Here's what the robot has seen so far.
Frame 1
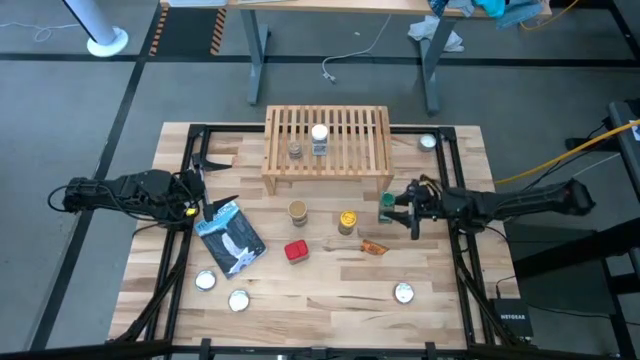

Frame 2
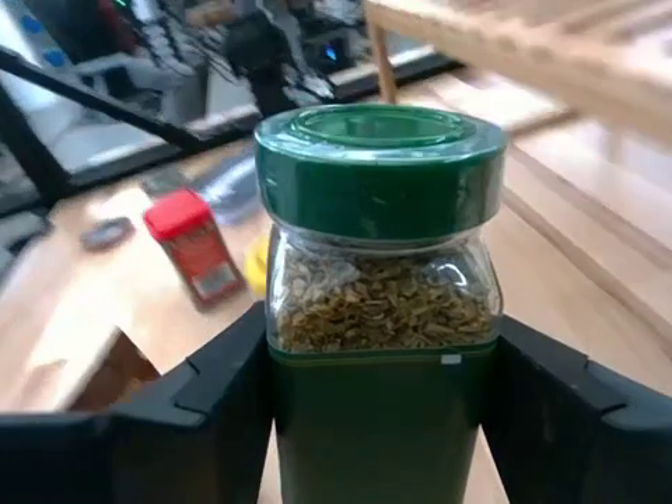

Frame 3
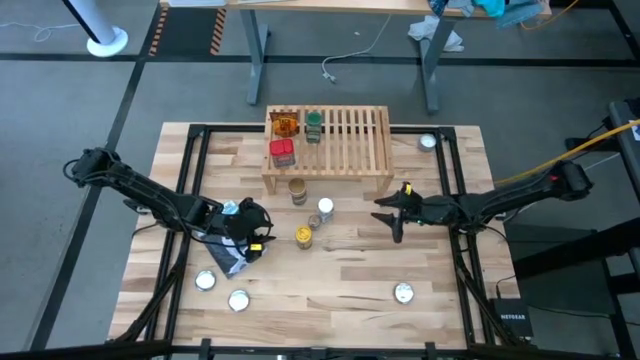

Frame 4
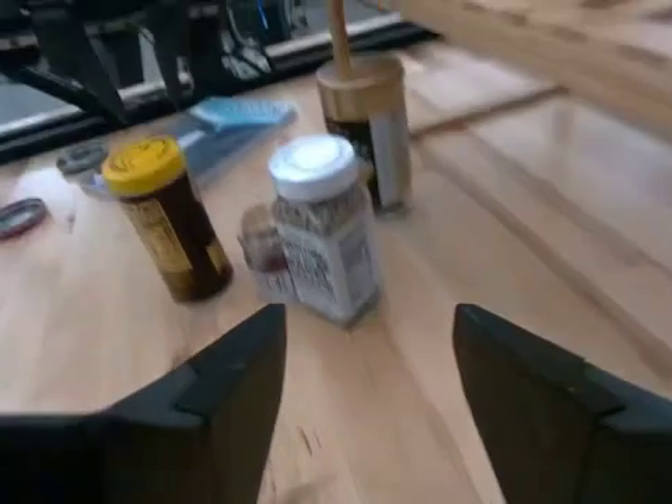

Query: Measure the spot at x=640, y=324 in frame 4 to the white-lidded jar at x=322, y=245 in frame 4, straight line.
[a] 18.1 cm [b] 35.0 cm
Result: a
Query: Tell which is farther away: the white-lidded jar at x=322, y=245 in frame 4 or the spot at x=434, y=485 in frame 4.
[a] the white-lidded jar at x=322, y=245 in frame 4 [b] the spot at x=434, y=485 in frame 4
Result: a
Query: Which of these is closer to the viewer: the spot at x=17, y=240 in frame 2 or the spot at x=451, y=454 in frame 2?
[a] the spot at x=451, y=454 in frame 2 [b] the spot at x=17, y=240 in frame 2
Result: a
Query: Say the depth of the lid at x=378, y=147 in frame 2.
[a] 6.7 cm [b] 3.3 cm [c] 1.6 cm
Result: a
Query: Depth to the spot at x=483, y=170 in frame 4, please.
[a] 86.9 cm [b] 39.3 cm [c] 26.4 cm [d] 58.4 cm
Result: b
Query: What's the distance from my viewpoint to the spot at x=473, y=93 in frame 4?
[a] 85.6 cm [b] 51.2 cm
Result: b
